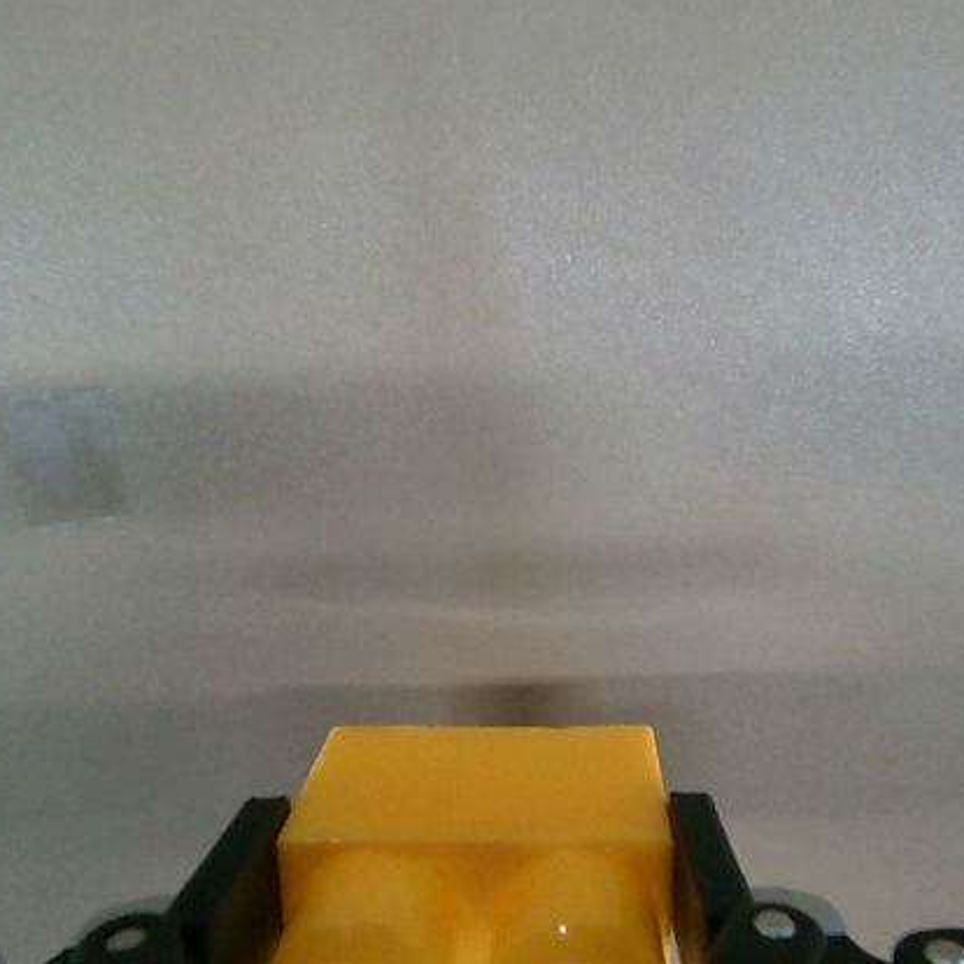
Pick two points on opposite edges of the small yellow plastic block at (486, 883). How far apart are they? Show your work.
Physical size ≈ 6.0 cm
Edges: (282, 883), (669, 883)
Apparent size = 669 - 282 = 387 px
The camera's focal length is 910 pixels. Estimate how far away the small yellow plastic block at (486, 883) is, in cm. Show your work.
Distance = focal length · physical size / apparent size = 910 · 6.0 / 387 = 14.1 cm
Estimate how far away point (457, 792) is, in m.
0.15
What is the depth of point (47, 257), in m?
0.19
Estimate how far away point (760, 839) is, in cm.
22.0
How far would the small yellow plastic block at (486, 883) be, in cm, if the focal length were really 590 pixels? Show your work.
Distance = focal length · physical size / apparent size = 590 · 6.0 / 387 = 9.1 cm
